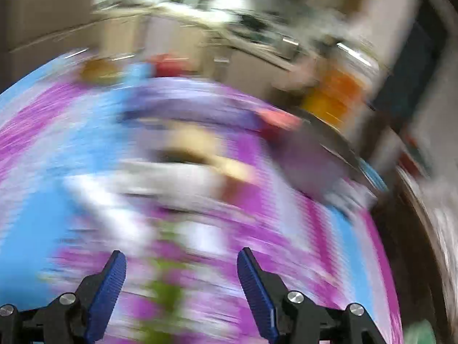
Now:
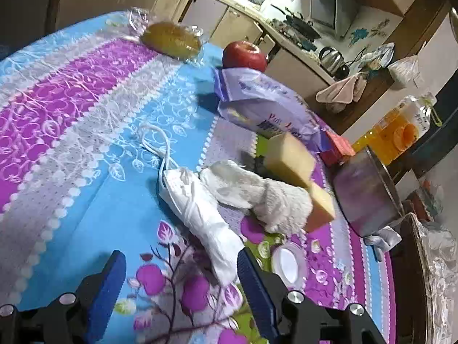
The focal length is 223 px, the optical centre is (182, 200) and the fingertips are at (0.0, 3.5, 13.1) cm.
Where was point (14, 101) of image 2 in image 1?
out of view
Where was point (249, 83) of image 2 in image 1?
[160, 90]
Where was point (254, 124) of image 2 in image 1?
[171, 124]
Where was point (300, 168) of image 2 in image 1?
[202, 147]
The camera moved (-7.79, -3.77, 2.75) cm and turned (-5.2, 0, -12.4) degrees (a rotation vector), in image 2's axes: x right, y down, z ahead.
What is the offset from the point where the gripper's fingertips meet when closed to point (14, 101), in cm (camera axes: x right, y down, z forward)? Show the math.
Match in image 1: out of view, so can't triangulate
Depth by eye: about 15.0 cm
Right of the camera: about -15.9 cm
Down from the camera: about -9.3 cm
From the fingertips = (right, down, depth) - fingertips = (-15.9, -9.3, 15.0) - (0.0, 3.5, 13.1) = (-15.9, -12.8, 1.9) cm
Would closing now pinch that exact spot? no
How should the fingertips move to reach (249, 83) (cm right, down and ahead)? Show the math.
Match in image 1: (160, 90)
Lens distortion: too large to triangulate
Depth by eye: about 24.1 cm
Right of the camera: about 8.3 cm
Down from the camera: about -14.5 cm
From the fingertips = (right, down, depth) - fingertips = (8.3, -14.5, 24.1) - (0.0, 3.5, 13.1) = (8.3, -18.0, 11.0) cm
Would closing now pinch that exact spot? no
